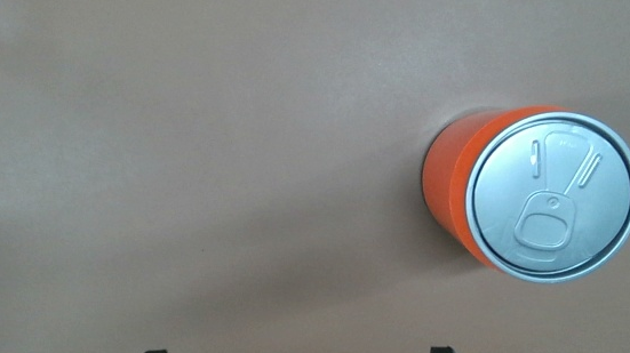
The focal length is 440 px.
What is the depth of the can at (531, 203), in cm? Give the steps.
True size: about 17.5 cm
Opposite edges: (531, 106), (531, 280)
Size in the image = 280 - 106 = 174 px
Distance from the camera = focal length * true size / size in the image = 440 * 17.5 / 174 = 44.3 cm
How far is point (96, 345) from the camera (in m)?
0.686
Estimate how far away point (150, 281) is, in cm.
66.6
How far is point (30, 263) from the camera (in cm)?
67.2
